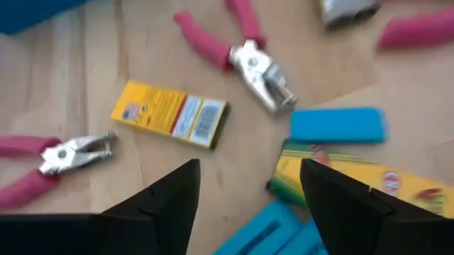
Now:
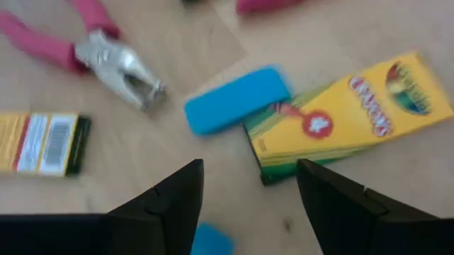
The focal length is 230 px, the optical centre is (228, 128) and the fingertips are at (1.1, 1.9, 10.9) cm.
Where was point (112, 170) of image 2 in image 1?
[242, 153]
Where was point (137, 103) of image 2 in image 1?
[272, 107]
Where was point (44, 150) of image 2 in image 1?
[195, 124]
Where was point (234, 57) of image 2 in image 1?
[362, 82]
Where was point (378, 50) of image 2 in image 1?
out of view
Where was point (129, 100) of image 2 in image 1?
[266, 104]
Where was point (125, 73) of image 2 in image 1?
[267, 79]
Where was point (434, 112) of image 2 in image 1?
out of view
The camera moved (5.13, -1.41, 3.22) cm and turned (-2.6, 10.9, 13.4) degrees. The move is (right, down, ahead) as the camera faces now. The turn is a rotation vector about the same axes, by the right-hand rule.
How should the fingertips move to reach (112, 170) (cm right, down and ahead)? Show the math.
Match in image 1: (242, 153)
Lens distortion: small
Without the rotation = (242, 153) rotated by (2.6, -10.9, -13.4) degrees = (203, 144)
Shift in x = 203 - 112 = 91 px
Pixels from centre = 203 - 228 = -25 px
Depth = (focal length * move right - pixels from centre * move ahead) / shift = (230 * 5.13 - (-25) * 3.22) / 91 = (1179.9 - (-80.5)) / 91 = 1260.4 / 91 = 13.9 cm
Right of the camera = (x - centre x) * depth / focal length = (112 - 228) * 13.9 / 230 = -7.0 cm
Down from the camera = (y - centre y) * depth / focal length = (170 - 128) * 13.9 / 230 = 2.5 cm
From the fingertips = (right, down, depth) - fingertips = (-7.0, 2.5, 13.9) - (1.1, 1.9, 10.9) = (-8.1, 0.6, 3.0) cm
Between the fingers? no
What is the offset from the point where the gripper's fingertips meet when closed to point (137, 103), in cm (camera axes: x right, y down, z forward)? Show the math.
Match in image 1: (272, 107)
Lens distortion: small
Without the rotation = (272, 107) rotated by (2.6, -10.9, -13.4) degrees = (221, 92)
Shift in x = 221 - 137 = 84 px
Pixels from centre = 221 - 228 = -7 px
Depth = (focal length * move right - pixels from centre * move ahead) / shift = (230 * 5.13 - (-7) * 3.22) / 84 = (1179.9 - (-22.54)) / 84 = 1202.44 / 84 = 14.3 cm
Right of the camera = (x - centre x) * depth / focal length = (137 - 228) * 14.3 / 230 = -5.7 cm
Down from the camera = (y - centre y) * depth / focal length = (103 - 128) * 14.3 / 230 = -1.6 cm
From the fingertips = (right, down, depth) - fingertips = (-5.7, -1.6, 14.3) - (1.1, 1.9, 10.9) = (-6.8, -3.5, 3.4) cm
Between the fingers? no
